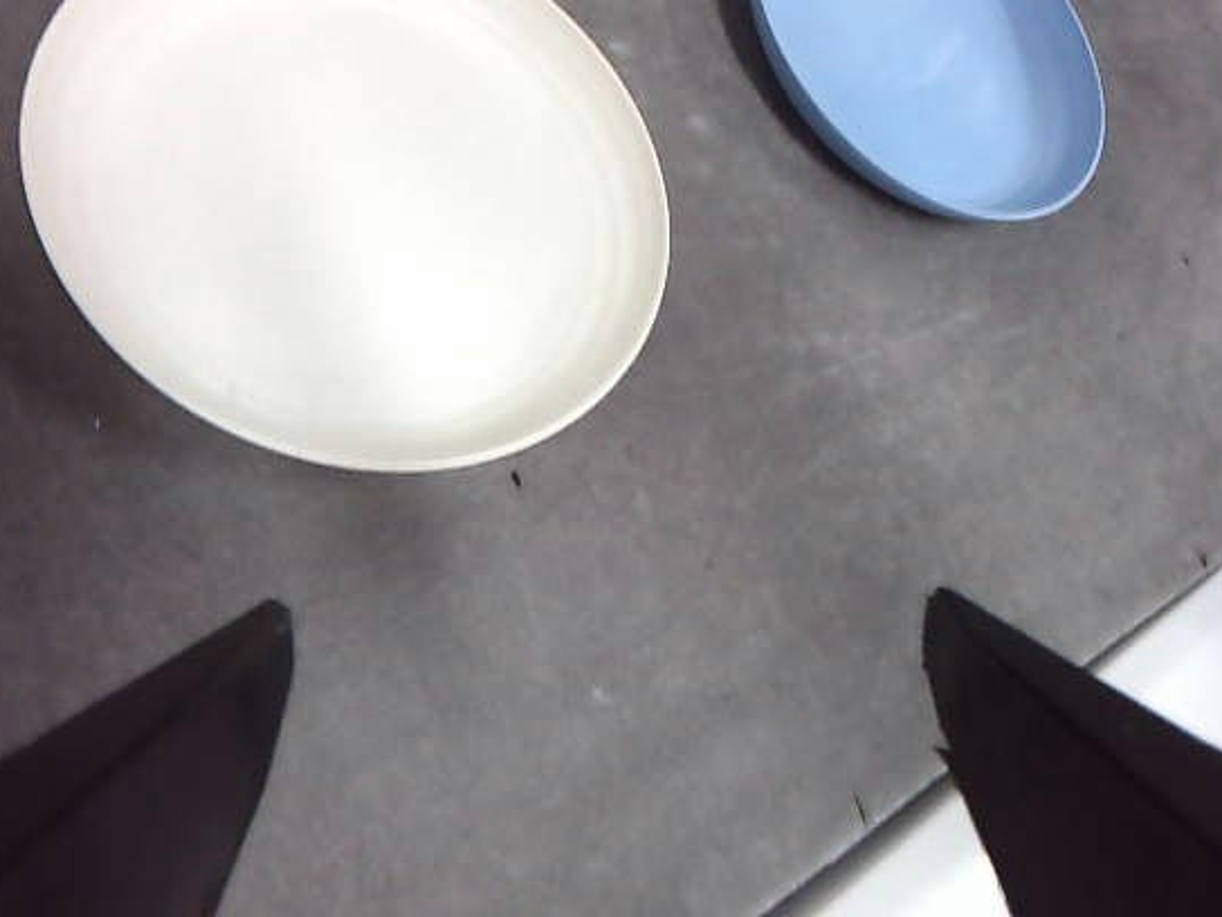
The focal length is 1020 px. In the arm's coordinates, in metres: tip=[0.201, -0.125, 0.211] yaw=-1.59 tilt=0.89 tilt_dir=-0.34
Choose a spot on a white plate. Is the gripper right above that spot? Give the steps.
White plate: pixel (349, 196)
Where the gripper would land: (363, 780)
Error right in the image: about -0.027 m
Error up in the image: about 0.181 m
Image right, in the arm's axes = (cos(yaw), sin(yaw)) = (cos(-1.59), sin(-1.59)) = (-0.019, -1.000)
Image up, in the arm's axes = (-sin(yaw), cos(yaw)) = (1.000, -0.019)
Move = error right * image right + error up * image up = -0.027 * (-0.019, -1.000) + 0.181 * (1.000, -0.019) = (0.182, 0.024) m
Goal = tip + move = (0.201, -0.125) + (0.182, 0.024) = (0.383, -0.101) m
Length of the move = sqrt(0.182^2 + 0.024^2) = 0.184 m
Lined up (within 0.02 m)? 0.184 >= 0.02, so no
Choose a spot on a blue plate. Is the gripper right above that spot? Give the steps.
Blue plate: pixel (922, 34)
Where the gripper would land: (363, 780)
Error right in the image: about 0.229 m
Error up in the image: about 0.345 m
Image right, in the arm's axes = (cos(yaw), sin(yaw)) = (cos(-1.59), sin(-1.59)) = (-0.019, -1.000)
Image up, in the arm's axes = (-sin(yaw), cos(yaw)) = (1.000, -0.019)
Move = error right * image right + error up * image up = 0.229 * (-0.019, -1.000) + 0.345 * (1.000, -0.019) = (0.341, -0.236) m
Goal = tip + move = (0.201, -0.125) + (0.341, -0.236) = (0.542, -0.361) m
Length of the move = sqrt(0.341^2 + (-0.236)^2) = 0.415 m
Lined up (within 0.02 m)? 0.415 >= 0.02, so no
